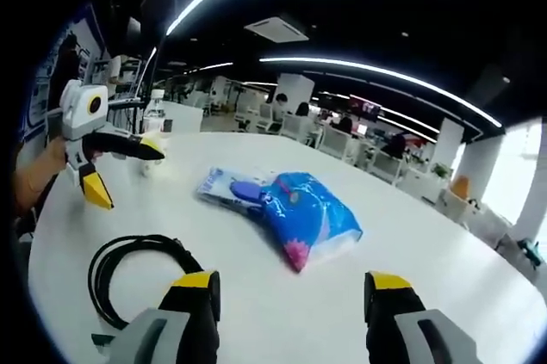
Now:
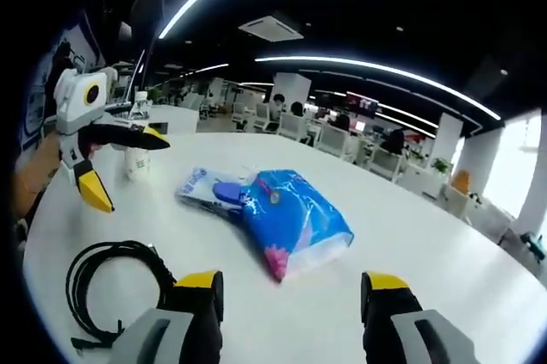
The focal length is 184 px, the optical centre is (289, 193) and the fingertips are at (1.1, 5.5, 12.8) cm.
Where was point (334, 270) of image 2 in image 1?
[346, 263]
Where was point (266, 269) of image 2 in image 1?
[286, 261]
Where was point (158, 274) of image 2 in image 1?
[186, 265]
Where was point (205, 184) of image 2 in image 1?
[223, 183]
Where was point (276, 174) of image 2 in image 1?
[294, 176]
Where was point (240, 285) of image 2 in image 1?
[260, 276]
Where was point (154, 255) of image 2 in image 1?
[180, 247]
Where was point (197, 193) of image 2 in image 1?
[217, 191]
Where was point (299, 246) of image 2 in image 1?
[319, 239]
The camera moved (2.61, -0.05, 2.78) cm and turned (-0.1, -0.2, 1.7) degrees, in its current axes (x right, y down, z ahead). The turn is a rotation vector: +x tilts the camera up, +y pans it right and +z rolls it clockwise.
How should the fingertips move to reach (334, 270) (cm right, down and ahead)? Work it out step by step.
Same point in image 1: (346, 263)
Lens distortion: too large to triangulate
Depth by eye ≈ 22.4 cm
Right of the camera ≈ 5.9 cm
Down from the camera ≈ 10.3 cm
Offset = (right, down, depth) - fingertips = (5.9, 10.3, 22.4) - (1.1, 5.5, 12.8) = (4.8, 4.8, 9.6) cm
Between the fingers? no
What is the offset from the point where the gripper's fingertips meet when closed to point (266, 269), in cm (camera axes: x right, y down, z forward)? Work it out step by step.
Same point in image 1: (286, 261)
Lens distortion: small
With the camera's turn undone = (286, 261) rotated by (0.1, 0.2, -1.7) degrees = (289, 261)
Shift in x = 289 - 266 = 23 px
Pixels from centre = 289 - 289 = 0 px
Depth = (focal length × move right - pixels from centre × move ahead) / shift = (184 × 2.61 - 0 × 2.78) / 23 = (480.24 - 0) / 23 = 480.24 / 23 = 20.9 cm
Right of the camera ≈ -2.8 cm
Down from the camera ≈ 9.4 cm
Offset = (right, down, depth) - fingertips = (-2.8, 9.4, 20.9) - (1.1, 5.5, 12.8) = (-3.9, 3.9, 8.1) cm
Between the fingers? no
